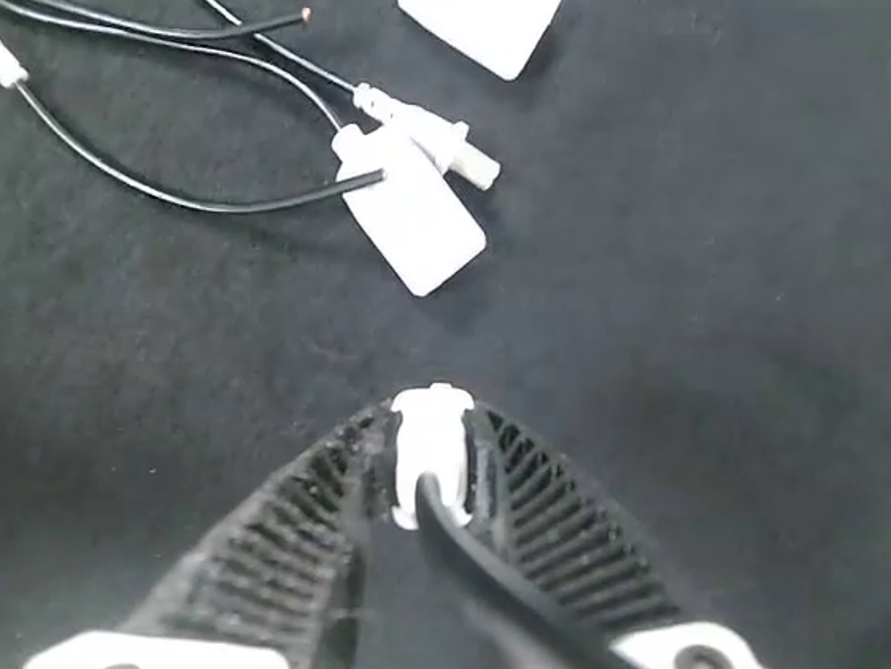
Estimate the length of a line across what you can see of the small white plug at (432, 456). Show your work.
True size ≈ 1.2 cm
Edges: (396, 457), (468, 456)
Apparent size = √((468 − 396)² + (457 − 456)²) = 72 px
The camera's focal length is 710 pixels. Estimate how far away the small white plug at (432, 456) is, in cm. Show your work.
Distance from the camera = focal length × true size ÷ apparent size = 710 × 1.2 ÷ 72 = 11.8 cm
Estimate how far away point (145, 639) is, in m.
0.077
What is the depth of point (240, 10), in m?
0.235
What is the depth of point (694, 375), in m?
0.266
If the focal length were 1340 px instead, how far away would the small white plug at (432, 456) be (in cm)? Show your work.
Distance from the camera = focal length × true size ÷ apparent size = 1340 × 1.2 ÷ 72 = 22.3 cm
